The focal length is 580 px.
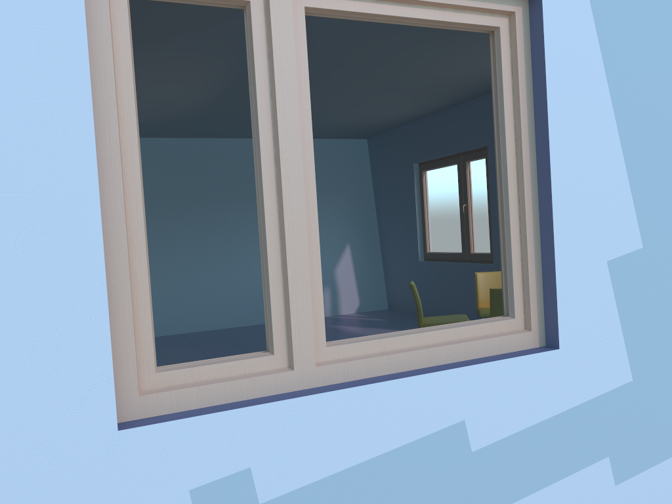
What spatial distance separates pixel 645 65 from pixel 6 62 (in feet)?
7.08

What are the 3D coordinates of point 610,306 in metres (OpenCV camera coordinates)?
(1.02, 0.20, 2.17)

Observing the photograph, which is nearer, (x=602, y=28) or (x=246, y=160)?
(x=602, y=28)

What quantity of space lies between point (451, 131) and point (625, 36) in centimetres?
456

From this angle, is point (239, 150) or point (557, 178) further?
point (239, 150)

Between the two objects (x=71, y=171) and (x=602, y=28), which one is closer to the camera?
(x=71, y=171)

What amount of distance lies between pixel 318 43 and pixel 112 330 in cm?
310

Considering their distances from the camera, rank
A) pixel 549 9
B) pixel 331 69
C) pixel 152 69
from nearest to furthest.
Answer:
1. pixel 549 9
2. pixel 152 69
3. pixel 331 69

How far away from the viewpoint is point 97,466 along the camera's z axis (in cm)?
145

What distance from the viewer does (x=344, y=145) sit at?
844 centimetres

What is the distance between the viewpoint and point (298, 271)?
1.74 meters

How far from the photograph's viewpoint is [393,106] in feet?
21.0

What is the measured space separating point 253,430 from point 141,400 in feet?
1.03

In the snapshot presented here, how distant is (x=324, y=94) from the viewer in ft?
18.4

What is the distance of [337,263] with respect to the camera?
817 centimetres

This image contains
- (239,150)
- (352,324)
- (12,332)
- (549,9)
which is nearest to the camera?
(12,332)

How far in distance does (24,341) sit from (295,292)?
28.2 inches

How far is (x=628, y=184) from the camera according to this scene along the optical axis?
7.21 feet

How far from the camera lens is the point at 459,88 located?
5.75 meters

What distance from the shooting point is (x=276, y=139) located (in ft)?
5.63

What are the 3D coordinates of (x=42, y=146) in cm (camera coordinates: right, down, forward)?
(-70, -25, 140)

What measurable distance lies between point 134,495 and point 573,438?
1501mm

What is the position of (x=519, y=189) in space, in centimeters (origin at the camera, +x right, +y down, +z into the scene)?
(66, -23, 210)
